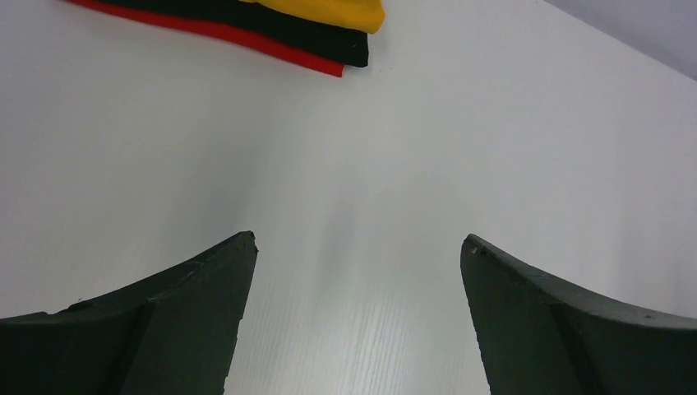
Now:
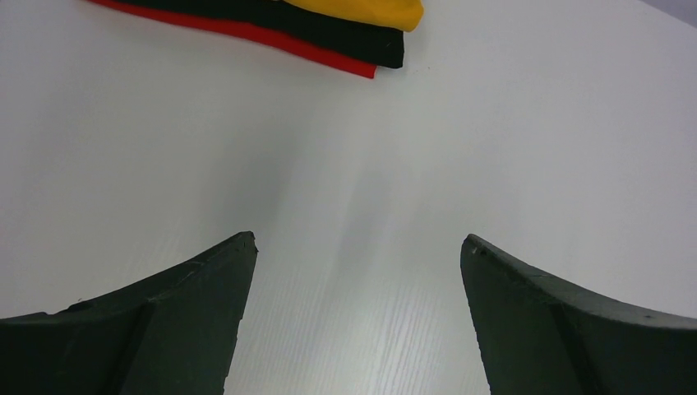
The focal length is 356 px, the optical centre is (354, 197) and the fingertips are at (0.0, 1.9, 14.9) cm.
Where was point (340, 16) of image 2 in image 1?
[310, 18]
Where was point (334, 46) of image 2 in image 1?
[305, 46]
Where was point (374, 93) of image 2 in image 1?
[343, 91]
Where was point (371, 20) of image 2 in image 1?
[338, 23]
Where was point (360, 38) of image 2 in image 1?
[328, 39]
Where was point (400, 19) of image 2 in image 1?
[364, 22]
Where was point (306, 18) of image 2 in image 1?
[278, 19]
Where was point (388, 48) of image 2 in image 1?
[354, 48]
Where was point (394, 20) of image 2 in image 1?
[359, 23]
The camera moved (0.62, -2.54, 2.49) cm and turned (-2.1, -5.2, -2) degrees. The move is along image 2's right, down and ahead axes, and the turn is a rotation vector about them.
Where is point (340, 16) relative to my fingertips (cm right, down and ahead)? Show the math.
In image 1: (310, 18)
Lens distortion: small
Corrected for the turn = (310, 18) rotated by (2.1, 5.2, 2) degrees = (349, 2)
Disparity in y = 2 - 16 = -14 px
Pixels from centre = 2 - 197 = -195 px
Depth = (focal length × move down - pixels from centre × move ahead) / disparity = (356 × (-2.54) - (-195) × 2.49) / (-14) = (-904.24 - (-485.55)) / (-14) = -418.69 / (-14) = 29.9 cm
Right of the camera = (x - centre x) × depth / focal length = (340 - 354) × 29.9 / 356 = -1.2 cm
Down from the camera = (y - centre y) × depth / focal length = (16 - 197) × 29.9 / 356 = -15.2 cm
From the fingertips = (right, down, depth) - fingertips = (-1.2, -15.2, 29.9) - (0.0, 1.9, 14.9) = (-1.2, -17.1, 15.0) cm
Is that point where the fingertips would close? no
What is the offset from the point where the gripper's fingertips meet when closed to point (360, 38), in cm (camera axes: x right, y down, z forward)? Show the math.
In image 1: (328, 39)
Lens distortion: small
Corrected for the turn = (328, 39) rotated by (2.1, 5.2, 2) degrees = (366, 23)
Disparity in y = 23 - 38 = -15 px
Pixels from centre = 23 - 197 = -174 px
Depth = (focal length × move down - pixels from centre × move ahead) / disparity = (356 × (-2.54) - (-174) × 2.49) / (-15) = (-904.24 - (-433.26)) / (-15) = -470.98 / (-15) = 31.4 cm
Right of the camera = (x - centre x) × depth / focal length = (360 - 354) × 31.4 / 356 = 0.5 cm
Down from the camera = (y - centre y) × depth / focal length = (38 - 197) × 31.4 / 356 = -14.0 cm
From the fingertips = (right, down, depth) - fingertips = (0.5, -14.0, 31.4) - (0.0, 1.9, 14.9) = (0.5, -15.9, 16.5) cm
Is that point where the fingertips would close? no
